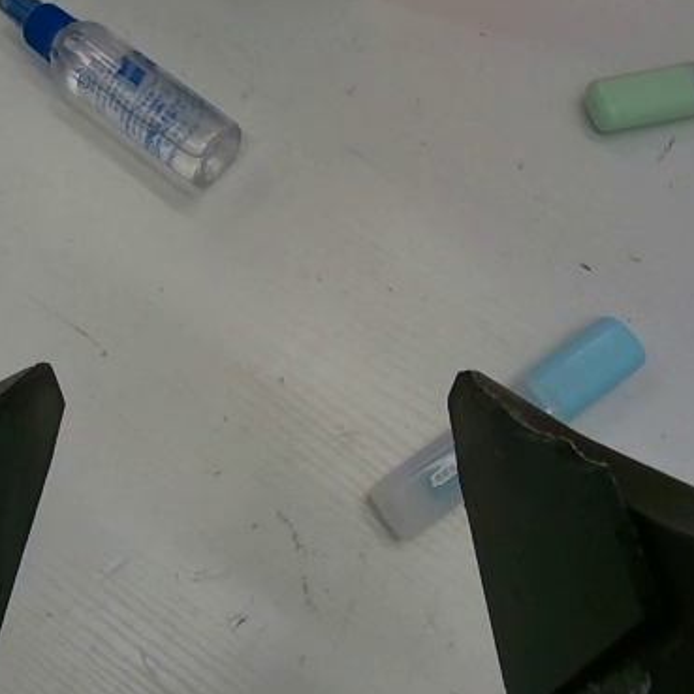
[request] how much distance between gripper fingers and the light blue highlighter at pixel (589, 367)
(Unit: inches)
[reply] 6.9 inches
